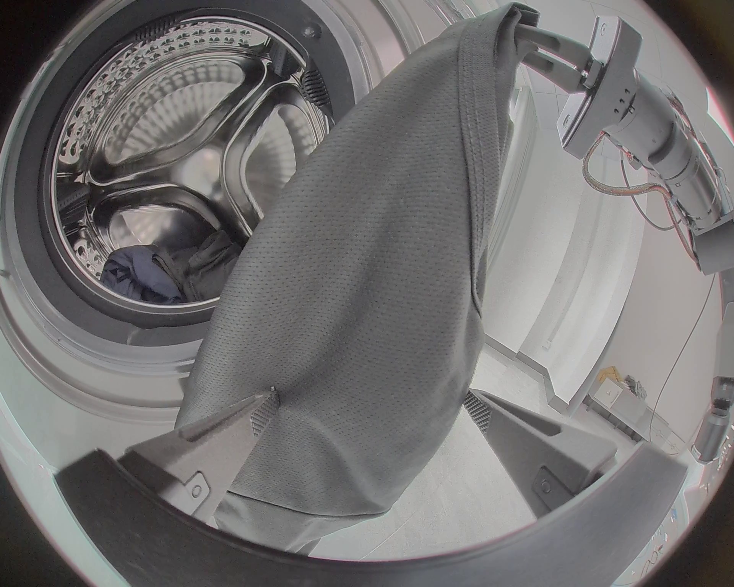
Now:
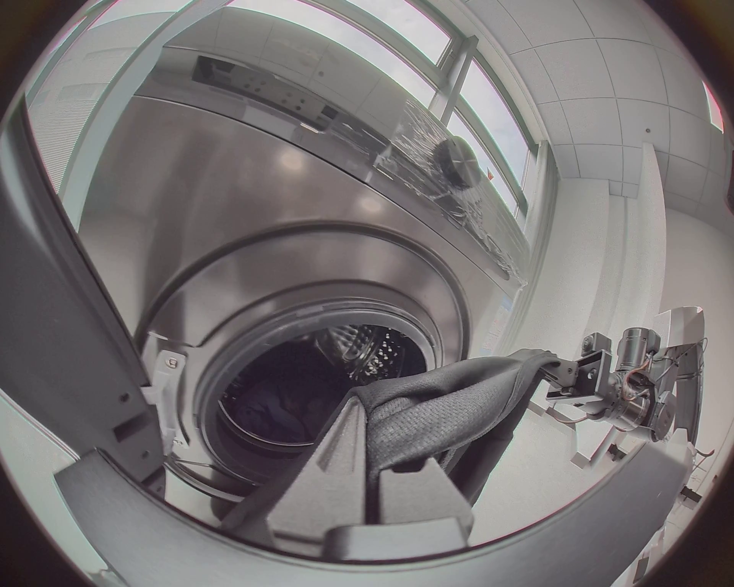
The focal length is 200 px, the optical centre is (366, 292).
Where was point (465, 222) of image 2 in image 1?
out of view
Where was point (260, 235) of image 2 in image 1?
out of view
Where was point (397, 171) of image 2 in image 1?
out of view
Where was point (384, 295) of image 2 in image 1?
out of view
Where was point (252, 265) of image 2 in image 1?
out of view
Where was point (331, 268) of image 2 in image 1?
out of view
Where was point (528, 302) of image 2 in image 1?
[499, 244]
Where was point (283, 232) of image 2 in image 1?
out of view
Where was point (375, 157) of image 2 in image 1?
out of view
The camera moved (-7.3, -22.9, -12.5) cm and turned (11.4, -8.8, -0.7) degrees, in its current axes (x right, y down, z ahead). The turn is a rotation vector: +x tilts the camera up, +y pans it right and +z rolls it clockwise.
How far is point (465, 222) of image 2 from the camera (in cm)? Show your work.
Same point in image 1: out of view, so can't triangulate
Estimated depth: about 21.0 cm
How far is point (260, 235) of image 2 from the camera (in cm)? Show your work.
Same point in image 1: out of view, so can't triangulate
Estimated depth: about 13.2 cm
